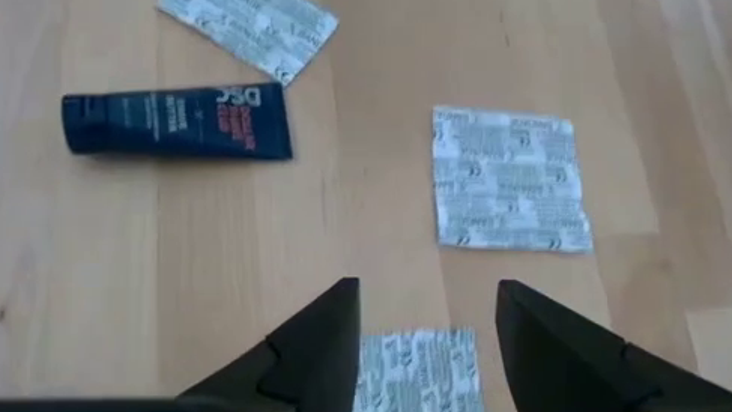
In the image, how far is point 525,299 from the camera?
92mm

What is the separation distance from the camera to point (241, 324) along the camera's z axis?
234 millimetres

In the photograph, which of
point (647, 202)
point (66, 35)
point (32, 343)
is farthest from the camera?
point (647, 202)

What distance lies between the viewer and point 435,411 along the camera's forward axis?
234 millimetres

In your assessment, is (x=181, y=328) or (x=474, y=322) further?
(x=474, y=322)

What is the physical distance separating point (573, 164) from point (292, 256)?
0.174 metres

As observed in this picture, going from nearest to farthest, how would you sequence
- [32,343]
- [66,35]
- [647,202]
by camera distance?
1. [32,343]
2. [66,35]
3. [647,202]

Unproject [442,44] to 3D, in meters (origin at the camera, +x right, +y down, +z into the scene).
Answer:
(0.047, -0.099, 0.300)

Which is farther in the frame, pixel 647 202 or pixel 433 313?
pixel 647 202

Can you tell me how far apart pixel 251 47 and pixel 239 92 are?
0.112 feet

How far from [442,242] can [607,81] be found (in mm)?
162

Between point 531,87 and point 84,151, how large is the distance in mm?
247

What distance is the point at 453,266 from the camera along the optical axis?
0.258 m

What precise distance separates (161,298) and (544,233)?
0.664 feet

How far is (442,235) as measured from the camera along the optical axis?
0.261 m

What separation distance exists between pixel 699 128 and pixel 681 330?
136 millimetres

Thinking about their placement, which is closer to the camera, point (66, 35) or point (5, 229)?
point (5, 229)

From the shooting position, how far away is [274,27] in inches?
11.21

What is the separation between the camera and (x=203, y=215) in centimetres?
24.7

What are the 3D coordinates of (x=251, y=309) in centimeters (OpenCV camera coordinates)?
(-5.5, 5.0, 23.7)

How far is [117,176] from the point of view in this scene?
24.7 centimetres

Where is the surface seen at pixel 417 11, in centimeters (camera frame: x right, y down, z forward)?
(3.2, -12.1, 30.4)

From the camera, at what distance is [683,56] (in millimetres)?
327
